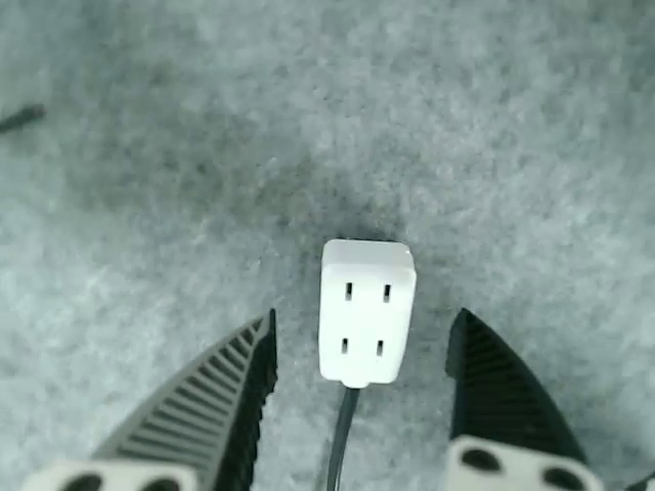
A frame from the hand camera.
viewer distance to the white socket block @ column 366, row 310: 0.149 m.
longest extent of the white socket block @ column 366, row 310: 0.053 m.
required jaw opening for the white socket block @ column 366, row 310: 0.029 m.
